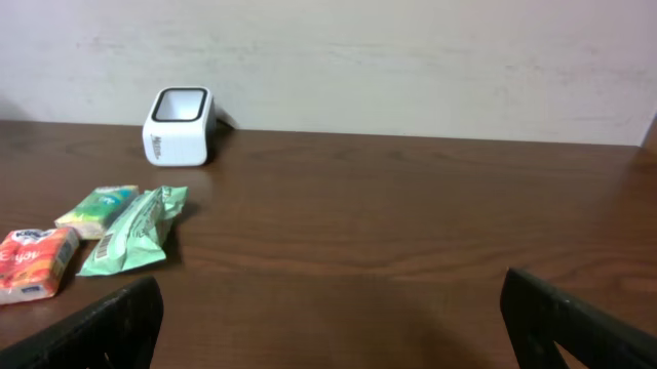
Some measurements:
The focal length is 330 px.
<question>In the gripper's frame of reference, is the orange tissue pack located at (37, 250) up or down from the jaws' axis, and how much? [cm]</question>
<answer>10.7 cm down</answer>
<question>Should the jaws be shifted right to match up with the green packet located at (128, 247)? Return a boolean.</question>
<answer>False</answer>
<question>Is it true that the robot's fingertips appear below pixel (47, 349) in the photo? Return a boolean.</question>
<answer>False</answer>
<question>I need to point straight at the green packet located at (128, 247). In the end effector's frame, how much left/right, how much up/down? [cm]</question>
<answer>17.8 cm left and 10.5 cm down</answer>
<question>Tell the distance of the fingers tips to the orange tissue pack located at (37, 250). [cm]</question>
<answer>32.8 cm</answer>
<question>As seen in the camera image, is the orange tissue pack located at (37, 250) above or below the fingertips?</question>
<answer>Above</answer>
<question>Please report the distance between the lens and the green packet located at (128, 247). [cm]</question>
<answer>29.8 cm</answer>
